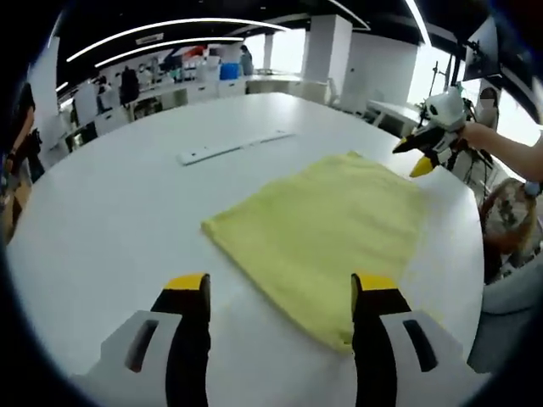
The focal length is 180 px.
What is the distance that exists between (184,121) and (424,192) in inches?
28.47

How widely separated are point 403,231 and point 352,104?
3762 millimetres

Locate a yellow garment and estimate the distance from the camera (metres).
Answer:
(319,225), 0.219 metres

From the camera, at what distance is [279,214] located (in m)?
0.227

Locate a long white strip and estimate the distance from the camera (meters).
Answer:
(233, 147), 0.366 meters

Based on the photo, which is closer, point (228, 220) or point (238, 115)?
point (228, 220)

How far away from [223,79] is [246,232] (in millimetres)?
2492

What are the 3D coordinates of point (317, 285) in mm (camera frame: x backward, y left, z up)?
(-160, -38, -84)

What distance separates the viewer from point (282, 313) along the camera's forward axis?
140 millimetres

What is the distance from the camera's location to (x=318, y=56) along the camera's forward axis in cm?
311.1

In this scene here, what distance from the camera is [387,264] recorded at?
0.180 metres

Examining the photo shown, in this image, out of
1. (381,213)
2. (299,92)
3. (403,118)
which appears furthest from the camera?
(299,92)

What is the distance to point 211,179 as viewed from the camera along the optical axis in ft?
0.911

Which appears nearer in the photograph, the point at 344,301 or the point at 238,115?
the point at 344,301

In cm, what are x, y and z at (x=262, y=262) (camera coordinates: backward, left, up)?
(-17.3, 1.7, -6.3)

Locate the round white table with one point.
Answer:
[110,220]

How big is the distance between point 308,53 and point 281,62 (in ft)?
4.340

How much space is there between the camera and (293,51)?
381.6cm

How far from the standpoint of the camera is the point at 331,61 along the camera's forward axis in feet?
9.838

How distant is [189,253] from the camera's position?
175 mm
